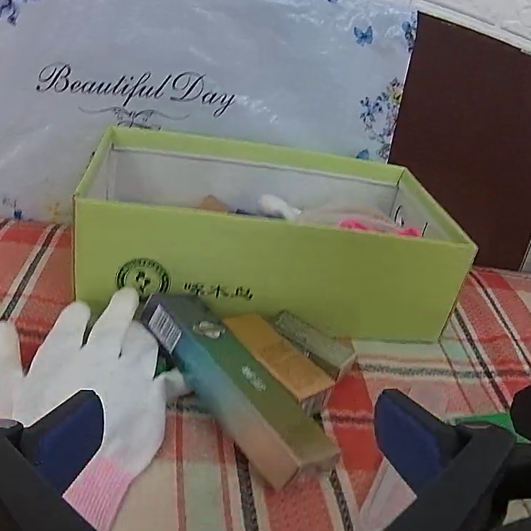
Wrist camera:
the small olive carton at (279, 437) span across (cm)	4
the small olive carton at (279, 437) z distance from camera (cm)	26
